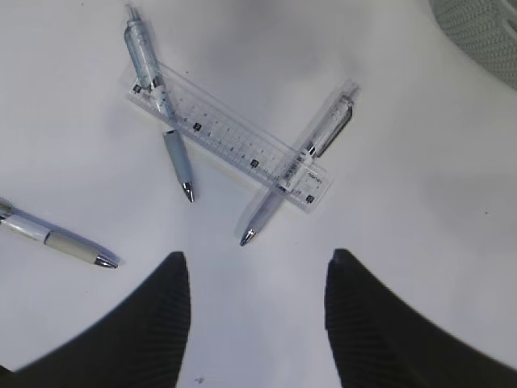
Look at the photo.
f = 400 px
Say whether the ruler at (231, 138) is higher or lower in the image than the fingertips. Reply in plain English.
In the image, the ruler at (231, 138) appears higher than the fingertips.
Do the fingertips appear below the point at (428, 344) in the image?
No.
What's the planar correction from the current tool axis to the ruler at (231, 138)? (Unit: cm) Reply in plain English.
Shift 1.5 cm left and 2.1 cm down.
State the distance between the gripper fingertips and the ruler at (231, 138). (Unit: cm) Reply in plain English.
roughly 18.2 cm
